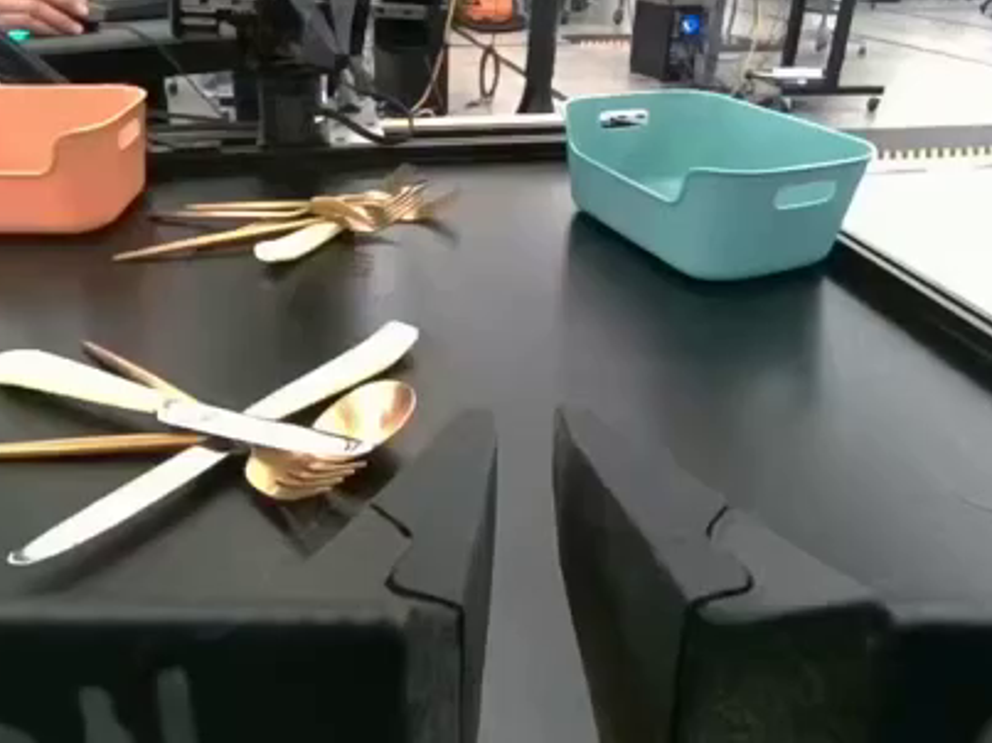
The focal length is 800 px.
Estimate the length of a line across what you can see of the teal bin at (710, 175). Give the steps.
Actual size ≈ 21.0 cm
Edge pixels: (568, 141), (840, 227)
Apparent size = √((840 − 568)² + (227 − 141)²) = 285 px
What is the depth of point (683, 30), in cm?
468.5
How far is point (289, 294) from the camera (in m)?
0.494
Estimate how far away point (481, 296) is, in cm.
50.0
